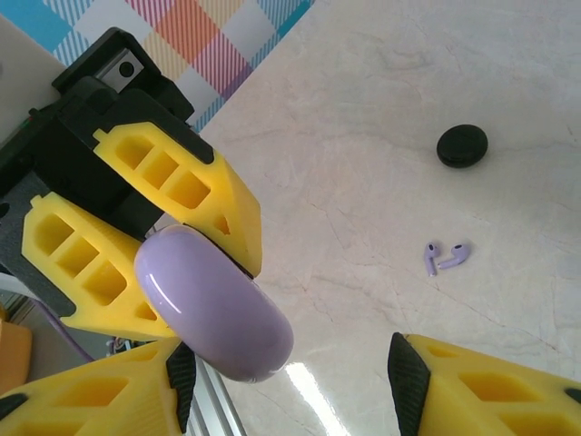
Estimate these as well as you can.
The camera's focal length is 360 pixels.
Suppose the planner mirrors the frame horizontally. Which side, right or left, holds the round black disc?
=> left
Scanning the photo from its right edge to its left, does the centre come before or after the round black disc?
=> after
